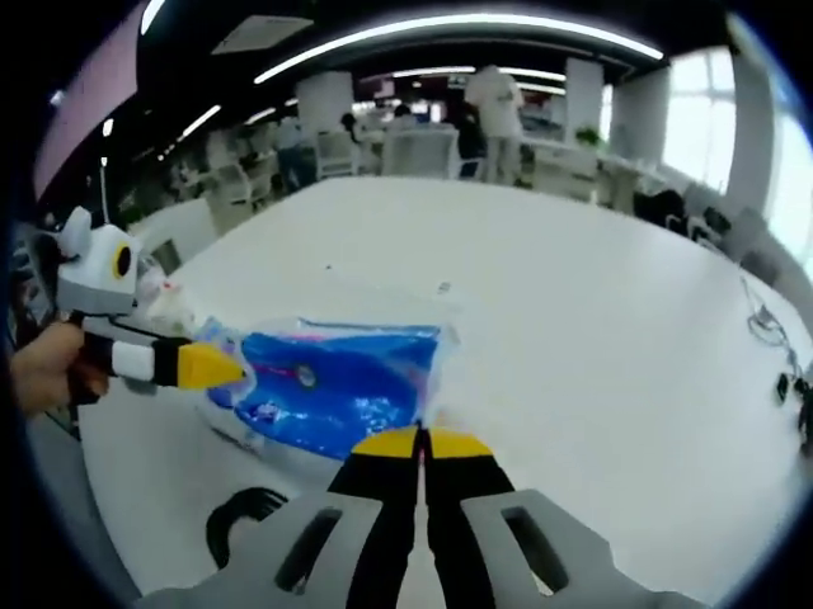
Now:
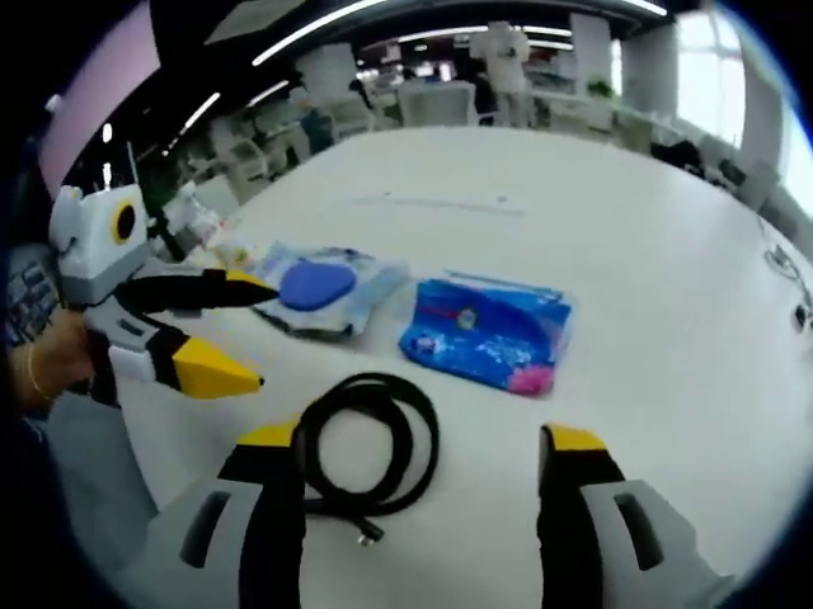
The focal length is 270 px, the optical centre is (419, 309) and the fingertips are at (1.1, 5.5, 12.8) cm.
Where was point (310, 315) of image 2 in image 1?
[226, 413]
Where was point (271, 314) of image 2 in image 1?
[200, 406]
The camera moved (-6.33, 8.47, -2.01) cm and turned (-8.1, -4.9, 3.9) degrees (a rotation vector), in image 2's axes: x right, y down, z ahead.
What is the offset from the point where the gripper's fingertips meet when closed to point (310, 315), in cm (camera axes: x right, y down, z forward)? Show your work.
Match in image 1: (226, 413)
Lens distortion: too large to triangulate
Depth: about 26.4 cm
Right of the camera: about -11.3 cm
Down from the camera: about 0.6 cm
From the fingertips = (right, down, depth) - fingertips = (-11.3, 0.6, 26.4) - (1.1, 5.5, 12.8) = (-12.4, -4.9, 13.6) cm
If I closed now, would that point be between the fingertips? no
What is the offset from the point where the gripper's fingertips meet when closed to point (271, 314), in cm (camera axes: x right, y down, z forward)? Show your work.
Match in image 1: (200, 406)
Lens distortion: too large to triangulate
Depth: about 27.0 cm
Right of the camera: about -16.6 cm
Down from the camera: about 0.5 cm
From the fingertips = (right, down, depth) - fingertips = (-16.6, 0.5, 27.0) - (1.1, 5.5, 12.8) = (-17.7, -5.0, 14.2) cm
If I closed now, would that point be between the fingertips? no
